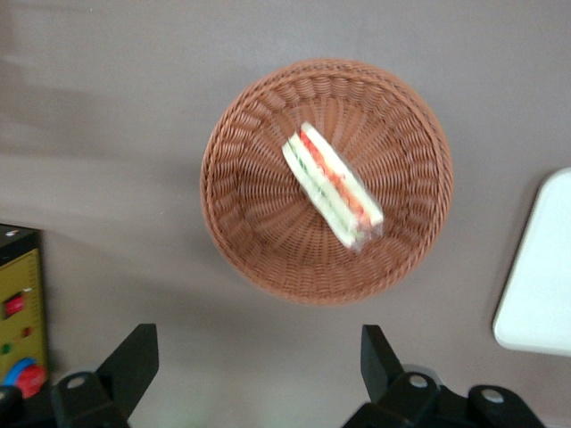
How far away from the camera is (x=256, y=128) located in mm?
422

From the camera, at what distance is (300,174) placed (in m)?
0.385

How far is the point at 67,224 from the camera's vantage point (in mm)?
483

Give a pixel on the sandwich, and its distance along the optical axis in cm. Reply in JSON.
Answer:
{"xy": [332, 185], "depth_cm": 35.9}

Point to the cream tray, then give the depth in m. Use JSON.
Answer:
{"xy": [540, 267], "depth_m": 0.480}

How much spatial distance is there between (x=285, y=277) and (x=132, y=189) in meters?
0.237

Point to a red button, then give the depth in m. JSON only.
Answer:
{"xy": [27, 331], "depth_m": 0.482}

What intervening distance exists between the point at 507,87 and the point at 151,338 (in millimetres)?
469

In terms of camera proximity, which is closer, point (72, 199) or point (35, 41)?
point (35, 41)

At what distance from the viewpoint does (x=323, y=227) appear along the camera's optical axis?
45.7cm

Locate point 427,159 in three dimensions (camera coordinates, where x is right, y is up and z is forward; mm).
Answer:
(162, 69, 400)

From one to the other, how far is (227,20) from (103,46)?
15.4cm

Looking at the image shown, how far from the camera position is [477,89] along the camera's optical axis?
0.416 metres

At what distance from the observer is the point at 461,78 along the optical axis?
0.413 meters

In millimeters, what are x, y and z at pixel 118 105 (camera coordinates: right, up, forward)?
(-214, 142, 433)

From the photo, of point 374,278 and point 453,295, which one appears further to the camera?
point 453,295

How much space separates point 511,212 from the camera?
46.0cm

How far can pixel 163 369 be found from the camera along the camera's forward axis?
553 millimetres

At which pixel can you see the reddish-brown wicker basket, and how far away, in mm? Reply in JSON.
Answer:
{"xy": [233, 233], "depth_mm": 443}

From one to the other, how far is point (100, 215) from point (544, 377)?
2.320 ft

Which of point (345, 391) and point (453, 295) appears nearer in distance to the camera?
point (453, 295)
